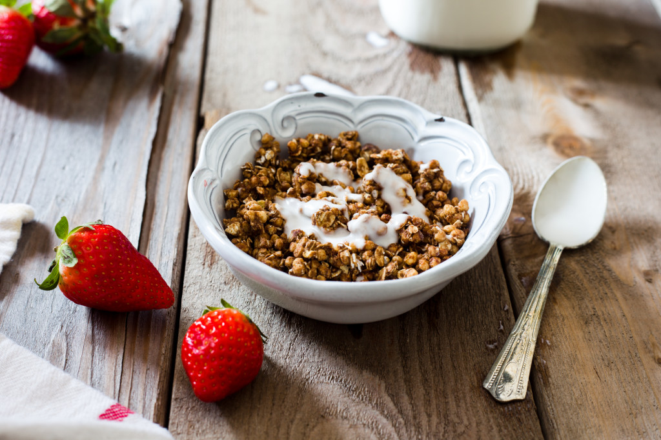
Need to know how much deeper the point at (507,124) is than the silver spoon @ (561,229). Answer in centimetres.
5.9

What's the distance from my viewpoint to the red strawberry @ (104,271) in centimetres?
29.0

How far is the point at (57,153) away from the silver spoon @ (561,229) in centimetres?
22.8

